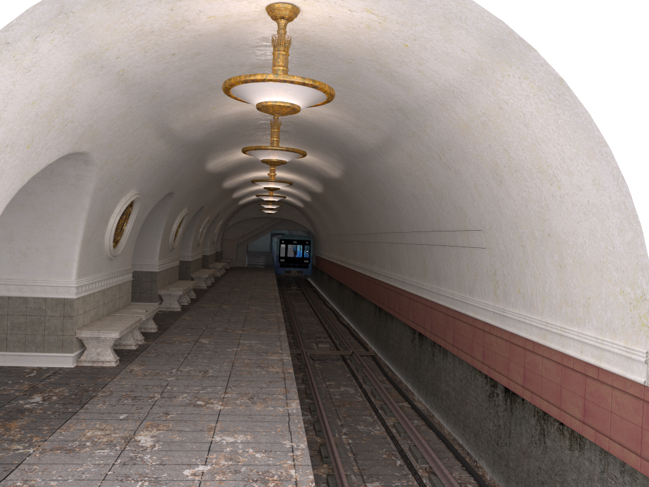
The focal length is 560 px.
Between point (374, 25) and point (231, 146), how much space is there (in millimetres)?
7280

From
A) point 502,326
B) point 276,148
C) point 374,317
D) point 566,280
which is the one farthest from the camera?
point 374,317

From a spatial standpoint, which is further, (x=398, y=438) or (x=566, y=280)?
(x=398, y=438)

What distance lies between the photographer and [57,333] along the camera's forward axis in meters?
7.91

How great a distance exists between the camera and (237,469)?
4.73m

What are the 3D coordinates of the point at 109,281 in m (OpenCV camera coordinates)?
(-3.68, 0.64, 9.61)

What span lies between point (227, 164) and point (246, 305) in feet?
13.2

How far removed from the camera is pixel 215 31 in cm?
541

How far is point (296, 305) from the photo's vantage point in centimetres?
2581

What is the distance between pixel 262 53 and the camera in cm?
625

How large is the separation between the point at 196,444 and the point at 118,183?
4659 mm

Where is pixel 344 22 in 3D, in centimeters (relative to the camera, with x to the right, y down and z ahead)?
(18, -203, 516)

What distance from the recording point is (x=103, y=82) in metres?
5.43

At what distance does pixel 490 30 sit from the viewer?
13.8 feet

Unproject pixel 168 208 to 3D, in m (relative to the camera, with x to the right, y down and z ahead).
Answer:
(-3.72, -0.84, 13.43)

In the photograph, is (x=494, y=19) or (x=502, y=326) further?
(x=502, y=326)

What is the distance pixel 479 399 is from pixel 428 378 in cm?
244

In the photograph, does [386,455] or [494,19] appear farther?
[386,455]

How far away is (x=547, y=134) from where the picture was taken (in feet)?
15.6

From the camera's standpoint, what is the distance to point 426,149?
24.6ft

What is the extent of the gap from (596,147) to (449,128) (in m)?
2.29

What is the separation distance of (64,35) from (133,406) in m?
3.96

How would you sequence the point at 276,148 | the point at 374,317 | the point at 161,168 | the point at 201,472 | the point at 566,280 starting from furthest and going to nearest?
1. the point at 374,317
2. the point at 161,168
3. the point at 276,148
4. the point at 566,280
5. the point at 201,472
